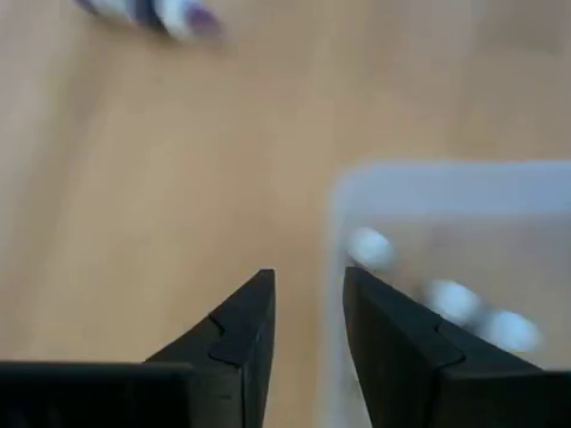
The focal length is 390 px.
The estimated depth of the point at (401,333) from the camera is 6.9 cm.
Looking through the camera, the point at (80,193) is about 25.5 cm away.
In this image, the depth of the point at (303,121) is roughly 24.3 cm.
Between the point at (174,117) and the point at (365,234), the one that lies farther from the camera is the point at (174,117).
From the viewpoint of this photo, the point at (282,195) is 23.6 cm away.
